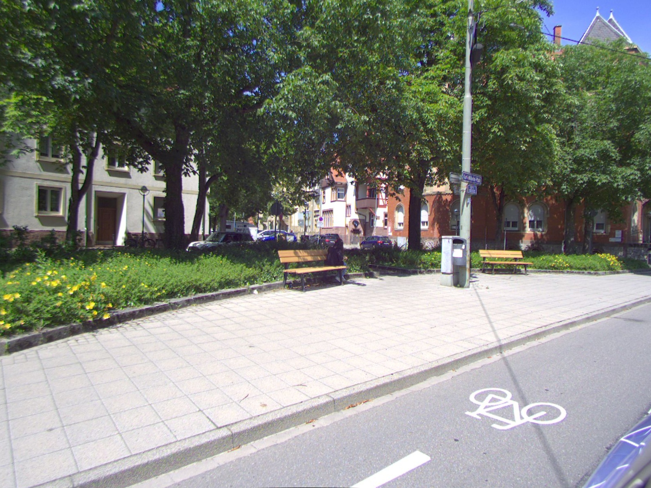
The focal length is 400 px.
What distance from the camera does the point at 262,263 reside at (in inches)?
368

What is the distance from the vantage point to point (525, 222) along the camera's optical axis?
119 feet

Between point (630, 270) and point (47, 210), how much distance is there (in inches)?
1203

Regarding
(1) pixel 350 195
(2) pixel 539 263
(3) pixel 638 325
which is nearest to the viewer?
(3) pixel 638 325

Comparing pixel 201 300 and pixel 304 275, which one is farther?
pixel 304 275

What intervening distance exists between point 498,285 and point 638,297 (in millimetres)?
3293

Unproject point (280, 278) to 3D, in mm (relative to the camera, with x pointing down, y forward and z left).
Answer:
(755, 9183, 1033)

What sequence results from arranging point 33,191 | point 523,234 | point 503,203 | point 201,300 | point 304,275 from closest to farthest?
1. point 201,300
2. point 304,275
3. point 33,191
4. point 503,203
5. point 523,234

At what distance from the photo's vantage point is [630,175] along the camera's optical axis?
1851 centimetres

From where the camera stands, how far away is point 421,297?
864 cm

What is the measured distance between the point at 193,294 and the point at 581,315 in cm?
718

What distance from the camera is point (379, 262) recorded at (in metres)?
16.1

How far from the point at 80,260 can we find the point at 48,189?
19.2m

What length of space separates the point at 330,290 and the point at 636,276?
574 inches

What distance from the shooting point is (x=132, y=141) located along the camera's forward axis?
1114 centimetres

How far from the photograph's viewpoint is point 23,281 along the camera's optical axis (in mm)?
4758

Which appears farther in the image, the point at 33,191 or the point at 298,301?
the point at 33,191

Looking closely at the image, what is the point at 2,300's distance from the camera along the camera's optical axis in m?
4.30

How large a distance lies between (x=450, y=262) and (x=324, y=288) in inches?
159

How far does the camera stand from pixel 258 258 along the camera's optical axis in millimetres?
9825

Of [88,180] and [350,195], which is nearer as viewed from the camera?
[88,180]

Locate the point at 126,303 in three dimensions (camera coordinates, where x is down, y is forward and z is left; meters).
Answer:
(0.84, 5.78, 2.91)

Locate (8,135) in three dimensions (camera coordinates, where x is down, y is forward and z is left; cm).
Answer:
(-451, 1681, 1364)
